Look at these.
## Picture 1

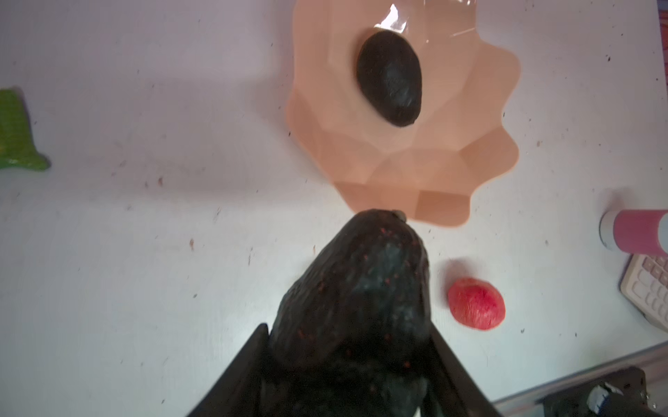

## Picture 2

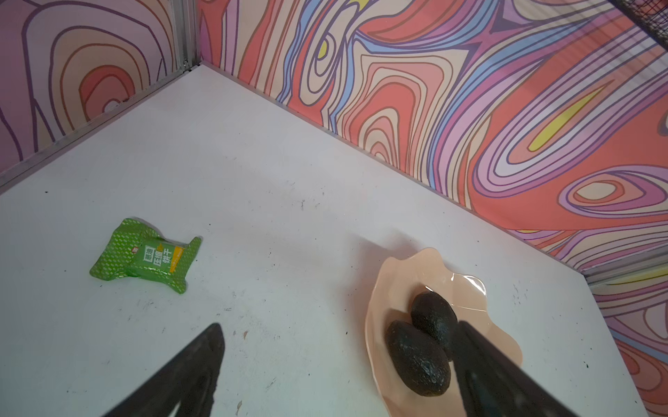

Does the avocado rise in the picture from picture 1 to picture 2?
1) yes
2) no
2
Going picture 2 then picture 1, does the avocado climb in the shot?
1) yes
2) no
1
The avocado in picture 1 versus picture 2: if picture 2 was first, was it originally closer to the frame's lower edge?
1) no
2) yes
2
